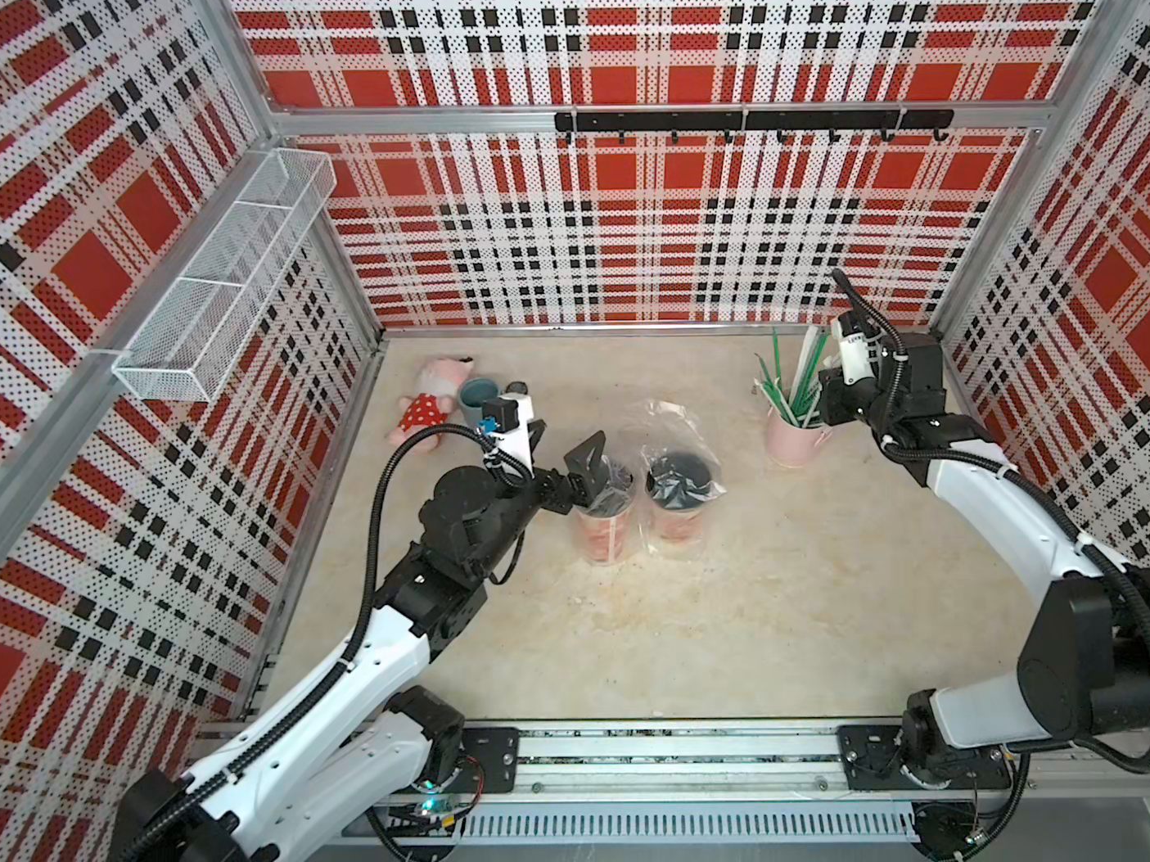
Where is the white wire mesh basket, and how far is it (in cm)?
(223, 276), 77.5 cm
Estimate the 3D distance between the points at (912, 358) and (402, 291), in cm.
96.1
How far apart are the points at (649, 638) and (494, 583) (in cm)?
28.5
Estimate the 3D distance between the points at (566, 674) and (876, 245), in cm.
91.6
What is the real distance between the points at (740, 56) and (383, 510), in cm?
76.7
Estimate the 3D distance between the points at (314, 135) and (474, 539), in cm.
75.3
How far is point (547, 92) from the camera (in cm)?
90.0
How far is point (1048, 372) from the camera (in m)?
0.969
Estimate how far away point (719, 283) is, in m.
1.226
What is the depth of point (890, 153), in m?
0.981
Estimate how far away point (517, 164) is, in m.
0.996
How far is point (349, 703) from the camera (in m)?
0.475
